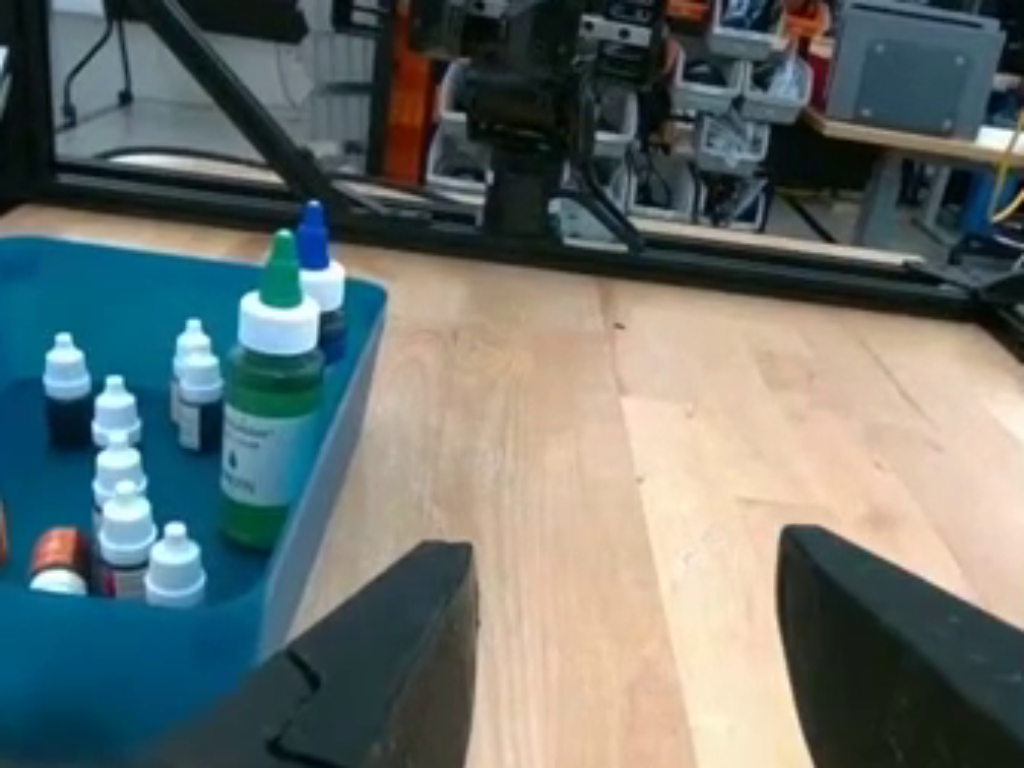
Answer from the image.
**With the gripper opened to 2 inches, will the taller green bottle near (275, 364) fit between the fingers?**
yes

